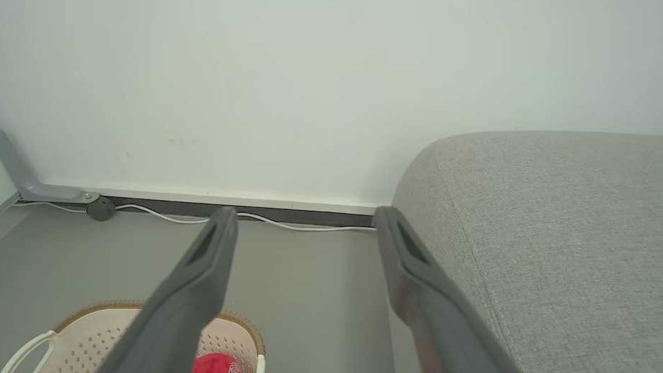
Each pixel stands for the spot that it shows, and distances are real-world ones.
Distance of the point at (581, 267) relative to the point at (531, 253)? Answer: 3.2 cm
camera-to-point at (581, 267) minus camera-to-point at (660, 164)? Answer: -9.5 cm
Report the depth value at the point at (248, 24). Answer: 55.0 cm
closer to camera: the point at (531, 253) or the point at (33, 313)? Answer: the point at (531, 253)
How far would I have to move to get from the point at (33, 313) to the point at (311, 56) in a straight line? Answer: 64.1 cm
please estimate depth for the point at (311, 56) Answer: 57.5 cm
